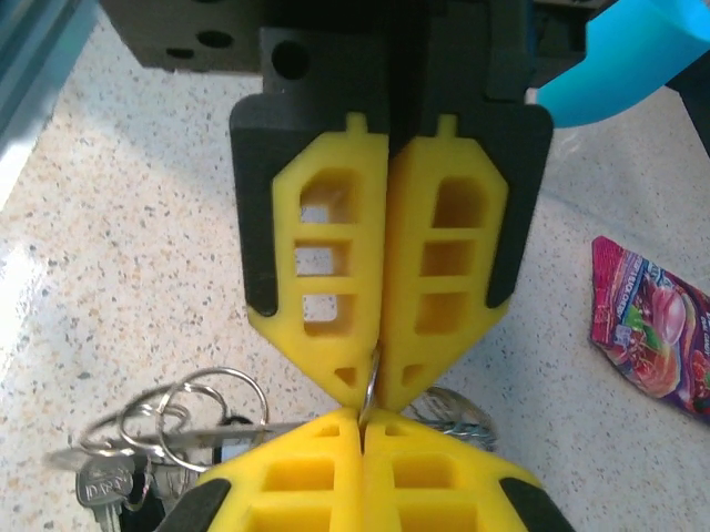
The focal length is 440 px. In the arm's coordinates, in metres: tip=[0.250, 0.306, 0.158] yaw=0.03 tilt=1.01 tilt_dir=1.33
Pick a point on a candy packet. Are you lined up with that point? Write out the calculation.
Candy packet: pixel (651, 318)
Where the gripper would land if lowered straight down: (246, 473)
Offset right in the picture: about 0.297 m
Offset up in the picture: about 0.113 m
Picture right, in the arm's axes = (cos(yaw), sin(yaw)) = (cos(0.03), sin(0.03)) = (1.000, 0.030)
Picture up, in the arm's axes = (-sin(yaw), cos(yaw)) = (-0.030, 1.000)
Move = offset right * picture right + offset up * picture up = 0.297 * (1.000, 0.030) + 0.113 * (-0.030, 1.000) = (0.294, 0.122) m
Goal = tip + move = (0.250, 0.306) + (0.294, 0.122) = (0.544, 0.428) m
Distance to move = sqrt(0.294^2 + 0.122^2) = 0.318 m
Lined up (within 0.02 m)? 0.318 >= 0.02, so no
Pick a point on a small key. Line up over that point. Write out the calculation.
Small key: pixel (104, 479)
Where the gripper would land if lowered straight down: (246, 473)
Offset right in the picture: about -0.051 m
Offset up in the picture: about -0.008 m
Picture right, in the arm's axes = (cos(yaw), sin(yaw)) = (cos(0.03), sin(0.03)) = (1.000, 0.030)
Picture up, in the arm's axes = (-sin(yaw), cos(yaw)) = (-0.030, 1.000)
Move = offset right * picture right + offset up * picture up = -0.051 * (1.000, 0.030) + (-0.008) * (-0.030, 1.000) = (-0.051, -0.010) m
Goal = tip + move = (0.250, 0.306) + (-0.051, -0.010) = (0.199, 0.296) m
Distance to move = sqrt((-0.051)^2 + (-0.010)^2) = 0.052 m
Lined up already (within 0.02 m)? 0.052 >= 0.02, so no
